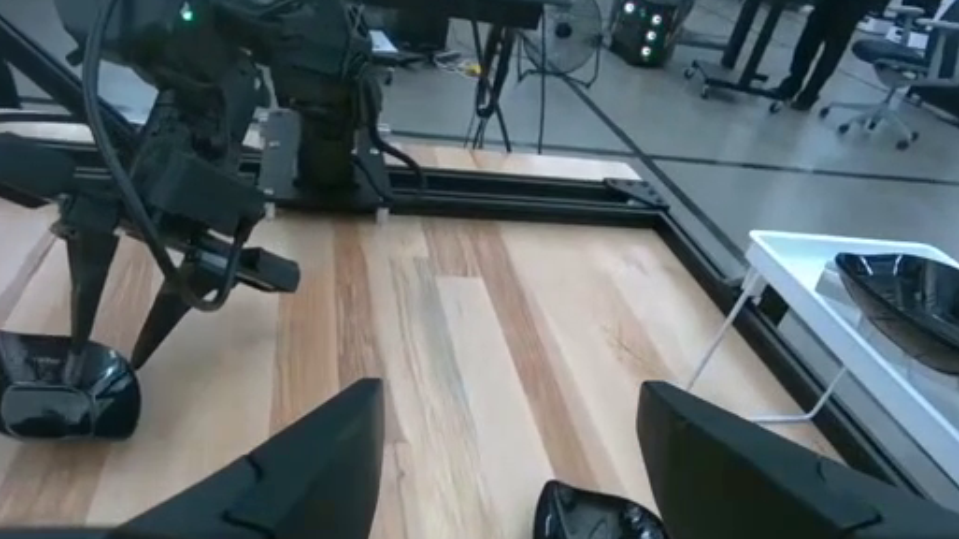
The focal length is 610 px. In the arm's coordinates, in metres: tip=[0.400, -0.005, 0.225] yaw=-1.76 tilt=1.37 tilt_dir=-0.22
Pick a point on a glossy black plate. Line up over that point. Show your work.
Glossy black plate: pixel (954, 319)
Going straight down, the gripper lands: below the image
Gap right in the image ≈ 0.250 m
Gap up in the image ≈ 0.170 m
Image right, in the arm's axes = (cos(yaw), sin(yaw)) = (cos(-1.76), sin(-1.76)) = (-0.188, -0.982)
Image up, in the arm's axes = (-sin(yaw), cos(yaw)) = (0.982, -0.188)
Move = gap right · image right + gap up · image up = 0.250 · (-0.188, -0.982) + 0.170 · (0.982, -0.188) = (0.120, -0.277) m
New position = tip + move = (0.400, -0.005) + (0.120, -0.277) = (0.520, -0.282) m
Distance to move = √(0.120² + (-0.277)²) = 0.302 m
Lined up before the move (within 0.02 m)? 0.302 ≥ 0.02, so no
